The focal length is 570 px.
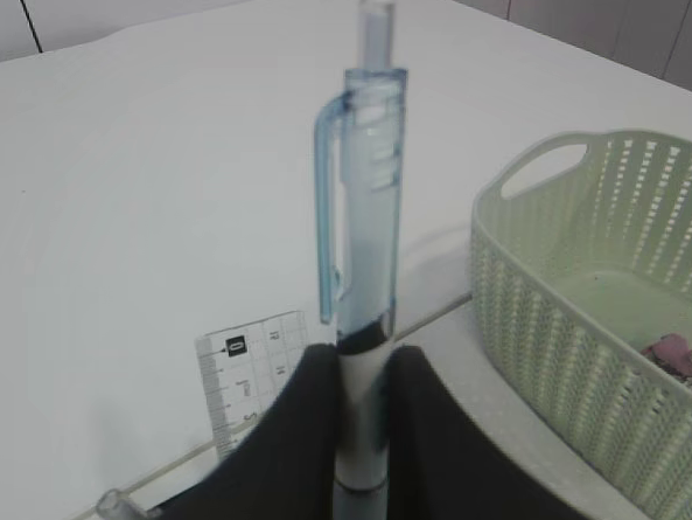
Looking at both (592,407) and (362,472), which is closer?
(362,472)

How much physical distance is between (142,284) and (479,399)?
0.215 m

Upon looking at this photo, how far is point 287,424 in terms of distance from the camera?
88 millimetres

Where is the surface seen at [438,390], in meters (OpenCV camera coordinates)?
(0.016, 0.022, 0.098)

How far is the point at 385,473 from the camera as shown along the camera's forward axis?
0.116m

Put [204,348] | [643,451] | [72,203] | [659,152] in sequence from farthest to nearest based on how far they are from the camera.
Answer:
1. [72,203]
2. [659,152]
3. [643,451]
4. [204,348]

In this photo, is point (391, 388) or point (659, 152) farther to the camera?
point (659, 152)

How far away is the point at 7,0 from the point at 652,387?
73.5 cm

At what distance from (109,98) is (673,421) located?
0.541m

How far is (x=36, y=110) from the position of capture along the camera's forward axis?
0.544 metres

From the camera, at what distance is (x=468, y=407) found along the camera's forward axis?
0.294 meters

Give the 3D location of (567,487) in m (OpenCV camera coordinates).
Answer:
(0.099, 0.101, 0.261)

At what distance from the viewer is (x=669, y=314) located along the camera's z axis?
0.334 m

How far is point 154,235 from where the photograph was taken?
0.401m

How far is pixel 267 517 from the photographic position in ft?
0.213

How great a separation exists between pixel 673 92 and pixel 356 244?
0.569m

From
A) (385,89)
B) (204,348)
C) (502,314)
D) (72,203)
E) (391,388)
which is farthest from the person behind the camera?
(72,203)

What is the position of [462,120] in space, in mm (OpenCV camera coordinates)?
(106, -126, 516)

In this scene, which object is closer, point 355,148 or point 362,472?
point 355,148

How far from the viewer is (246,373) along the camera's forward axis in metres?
0.156

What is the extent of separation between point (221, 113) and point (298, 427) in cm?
48.7

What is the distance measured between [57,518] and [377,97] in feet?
0.832

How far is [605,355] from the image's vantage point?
21.6 cm
